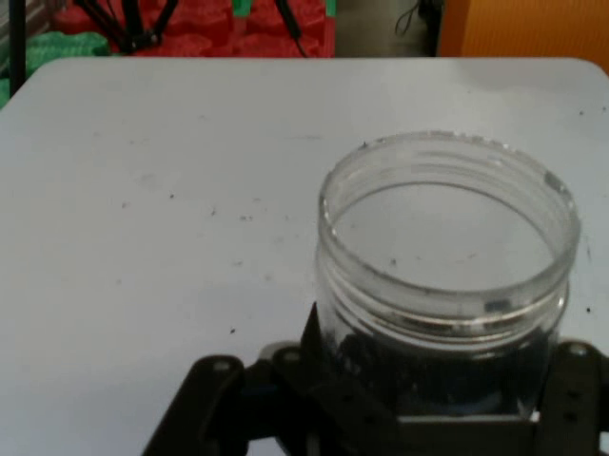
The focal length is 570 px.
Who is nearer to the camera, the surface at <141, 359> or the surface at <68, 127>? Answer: Should be the surface at <141, 359>.
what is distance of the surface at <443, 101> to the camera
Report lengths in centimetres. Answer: 55.8 centimetres from the camera.
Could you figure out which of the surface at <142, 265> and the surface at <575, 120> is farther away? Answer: the surface at <575, 120>
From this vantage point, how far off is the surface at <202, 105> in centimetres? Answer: Looks like 56.3 centimetres.
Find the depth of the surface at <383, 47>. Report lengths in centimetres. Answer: Somewhere near 198.0 centimetres.
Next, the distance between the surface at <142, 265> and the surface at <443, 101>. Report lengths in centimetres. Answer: It's about 33.2 centimetres.
